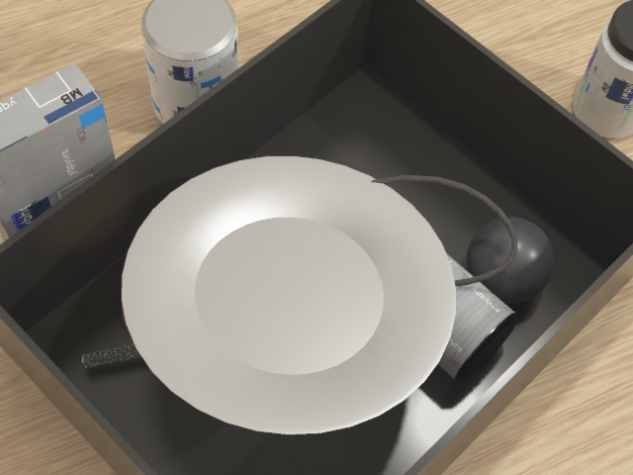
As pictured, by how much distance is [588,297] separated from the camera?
705 mm

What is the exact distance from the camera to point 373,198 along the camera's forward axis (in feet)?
2.531

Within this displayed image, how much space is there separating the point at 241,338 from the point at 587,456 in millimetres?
276

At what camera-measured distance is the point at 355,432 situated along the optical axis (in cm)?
77.4

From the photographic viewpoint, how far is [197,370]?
67.6 cm

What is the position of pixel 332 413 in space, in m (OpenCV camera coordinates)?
(0.010, 0.110, 0.663)

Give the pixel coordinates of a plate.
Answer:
[289, 295]

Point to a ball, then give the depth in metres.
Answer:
(524, 264), 0.778 metres

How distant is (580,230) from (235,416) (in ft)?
1.147

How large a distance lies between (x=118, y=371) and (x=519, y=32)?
1.564 ft

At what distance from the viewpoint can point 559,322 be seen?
69.5cm

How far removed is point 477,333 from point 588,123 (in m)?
0.259

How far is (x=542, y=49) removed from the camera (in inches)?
37.72

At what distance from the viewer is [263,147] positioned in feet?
2.919

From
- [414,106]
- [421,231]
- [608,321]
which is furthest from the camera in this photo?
[414,106]

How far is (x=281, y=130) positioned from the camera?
89.8 cm

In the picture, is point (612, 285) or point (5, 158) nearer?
point (5, 158)

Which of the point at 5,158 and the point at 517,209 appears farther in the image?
the point at 517,209

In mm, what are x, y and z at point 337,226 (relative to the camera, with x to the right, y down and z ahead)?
(15, -8, 764)
